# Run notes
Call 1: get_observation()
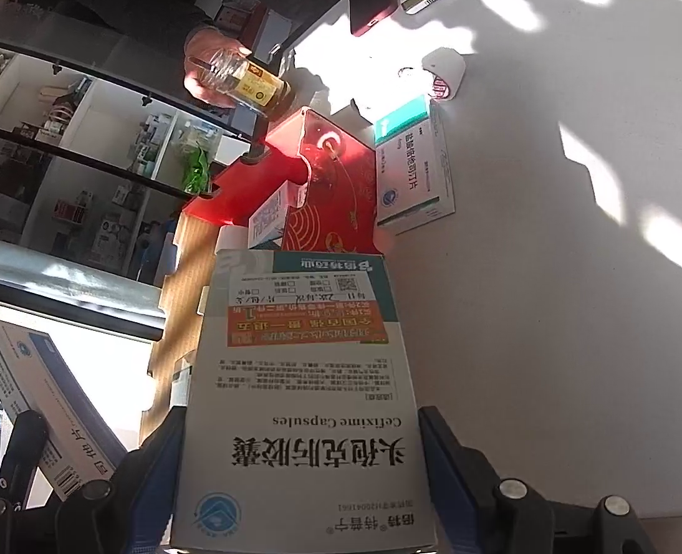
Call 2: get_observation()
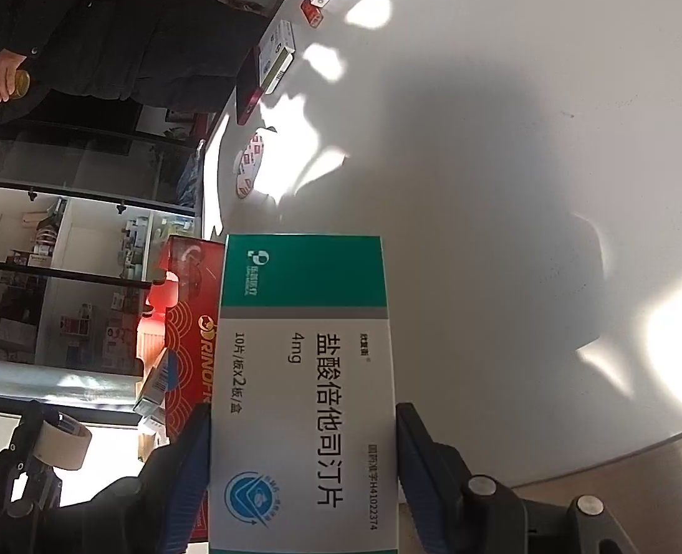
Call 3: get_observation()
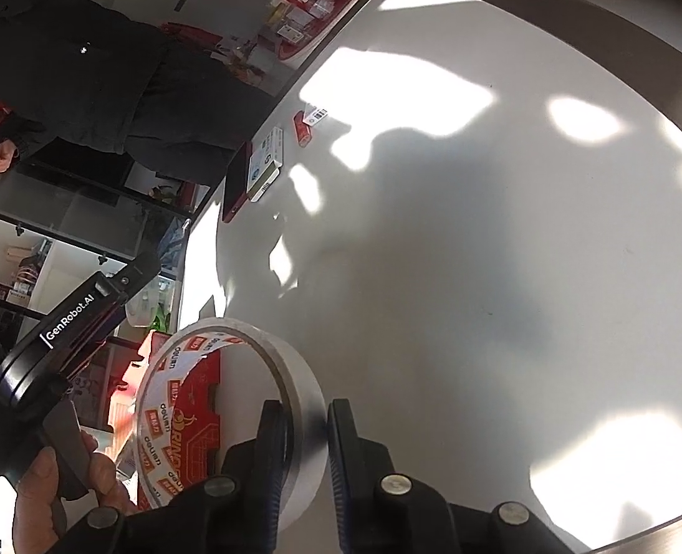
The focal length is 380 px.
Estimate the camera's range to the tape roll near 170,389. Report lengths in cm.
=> 16.2
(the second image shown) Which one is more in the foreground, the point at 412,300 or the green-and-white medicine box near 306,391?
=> green-and-white medicine box near 306,391
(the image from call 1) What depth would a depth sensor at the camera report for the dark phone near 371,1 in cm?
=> 40.5
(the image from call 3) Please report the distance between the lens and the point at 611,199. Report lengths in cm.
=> 15.4
